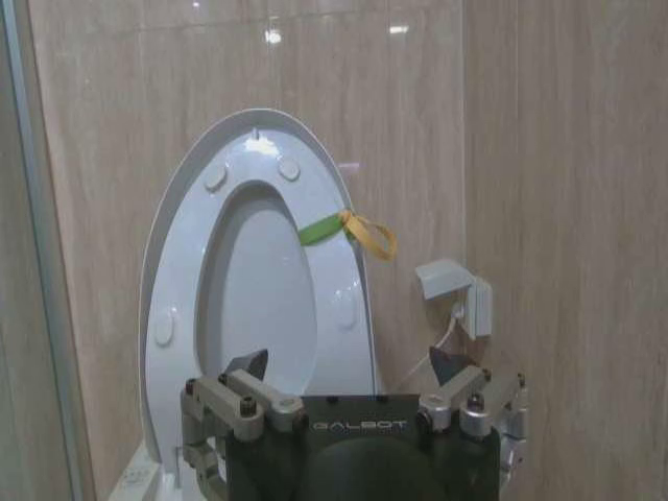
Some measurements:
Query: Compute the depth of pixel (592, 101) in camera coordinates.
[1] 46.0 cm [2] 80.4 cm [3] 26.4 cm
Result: [1] 46.0 cm
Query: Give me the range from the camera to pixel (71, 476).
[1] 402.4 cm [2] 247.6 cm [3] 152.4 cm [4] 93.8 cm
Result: [4] 93.8 cm
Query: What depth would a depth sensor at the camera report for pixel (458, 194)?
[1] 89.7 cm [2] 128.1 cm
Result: [1] 89.7 cm
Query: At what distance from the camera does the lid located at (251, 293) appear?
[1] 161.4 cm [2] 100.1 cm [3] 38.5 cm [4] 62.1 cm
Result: [4] 62.1 cm
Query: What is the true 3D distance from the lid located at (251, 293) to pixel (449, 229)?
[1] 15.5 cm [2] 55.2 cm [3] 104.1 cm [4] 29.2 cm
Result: [2] 55.2 cm
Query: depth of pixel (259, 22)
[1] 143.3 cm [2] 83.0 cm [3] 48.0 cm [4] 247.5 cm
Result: [2] 83.0 cm
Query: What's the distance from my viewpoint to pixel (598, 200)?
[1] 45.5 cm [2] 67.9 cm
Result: [1] 45.5 cm
